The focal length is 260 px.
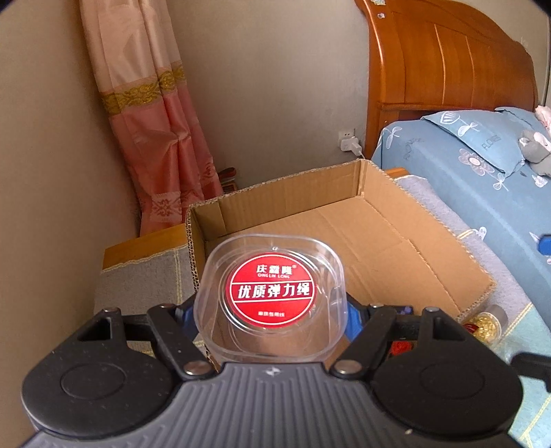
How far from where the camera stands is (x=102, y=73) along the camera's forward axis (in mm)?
401

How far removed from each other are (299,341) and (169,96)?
1.999ft

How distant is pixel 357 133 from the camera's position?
1094 millimetres

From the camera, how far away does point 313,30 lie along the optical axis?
29.03 inches

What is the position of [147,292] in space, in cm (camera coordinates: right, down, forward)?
(-15.8, 7.7, 29.0)

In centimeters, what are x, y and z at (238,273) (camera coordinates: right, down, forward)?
(-1.6, 2.0, 12.0)

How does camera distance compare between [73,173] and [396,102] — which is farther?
[396,102]

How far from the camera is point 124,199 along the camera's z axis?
61.2 centimetres

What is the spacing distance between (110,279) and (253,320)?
30.4 centimetres

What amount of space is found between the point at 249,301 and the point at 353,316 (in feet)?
0.159

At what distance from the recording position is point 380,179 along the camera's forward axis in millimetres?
313

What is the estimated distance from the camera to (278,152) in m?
1.059

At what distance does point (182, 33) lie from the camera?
2.091 ft

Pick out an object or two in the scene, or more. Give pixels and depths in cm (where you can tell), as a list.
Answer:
- gold-filled jar (489, 321)
- open cardboard box (375, 221): 33.0 cm
- blue cover (475, 193): 53.9 cm
- cloth-covered low table (145, 279): 30.6 cm
- clear plastic case (270, 296)

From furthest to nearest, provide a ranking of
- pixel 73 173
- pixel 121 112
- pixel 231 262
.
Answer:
pixel 121 112 → pixel 73 173 → pixel 231 262

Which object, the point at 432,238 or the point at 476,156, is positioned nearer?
the point at 432,238

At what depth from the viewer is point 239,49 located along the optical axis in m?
0.737

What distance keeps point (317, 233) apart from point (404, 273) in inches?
4.79
